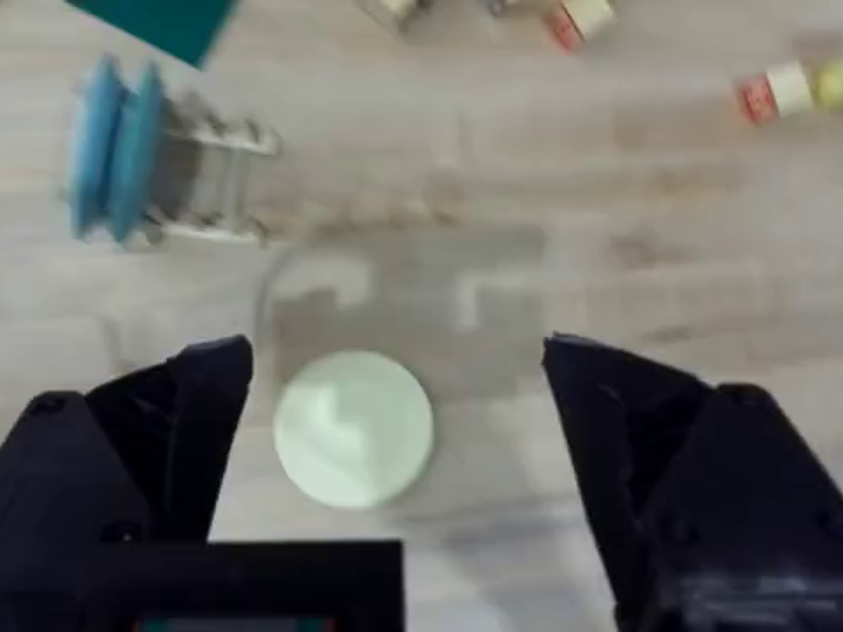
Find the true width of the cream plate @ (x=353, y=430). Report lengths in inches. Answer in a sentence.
Measured across, the cream plate @ (x=353, y=430) comes to 4.6 inches.
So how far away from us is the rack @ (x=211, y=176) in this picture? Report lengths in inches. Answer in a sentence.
The depth of the rack @ (x=211, y=176) is 18.2 inches.
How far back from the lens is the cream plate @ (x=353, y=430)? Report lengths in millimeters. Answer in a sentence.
The cream plate @ (x=353, y=430) is at a depth of 470 millimeters.
